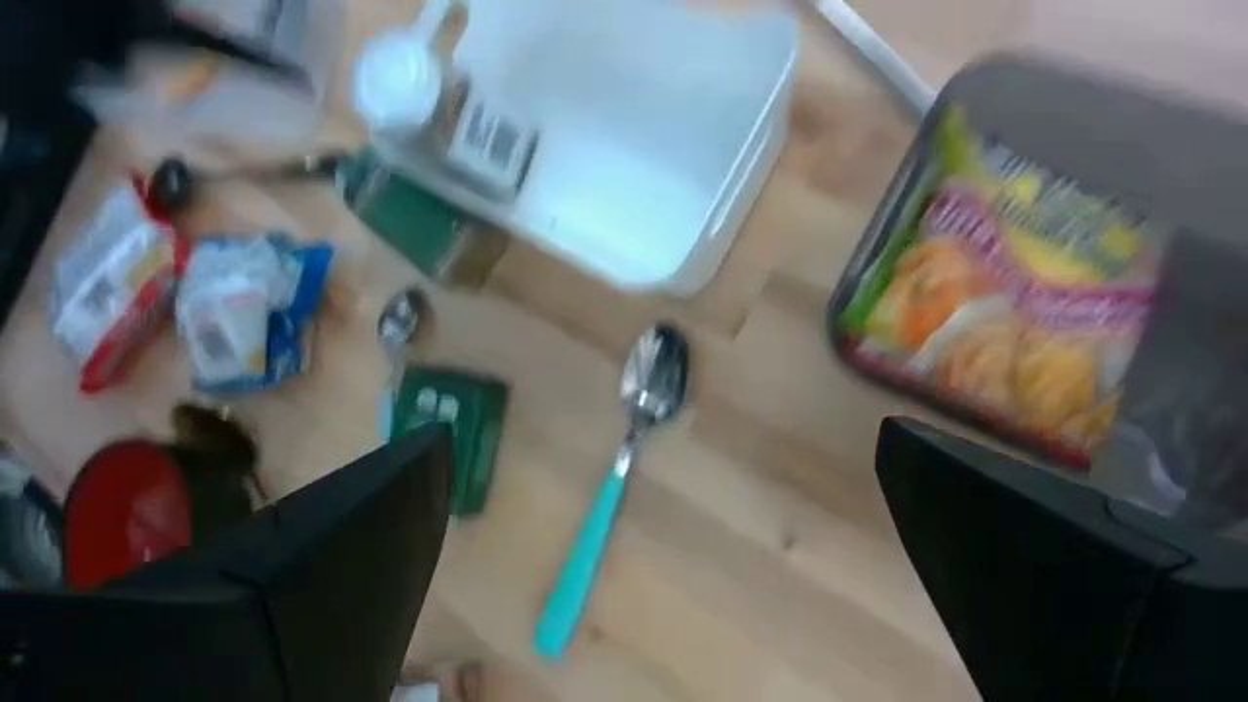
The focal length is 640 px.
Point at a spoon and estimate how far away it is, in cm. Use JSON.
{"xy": [656, 369], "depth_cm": 33.8}
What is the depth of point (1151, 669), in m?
0.063
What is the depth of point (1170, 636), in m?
0.061
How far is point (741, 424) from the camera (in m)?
0.337
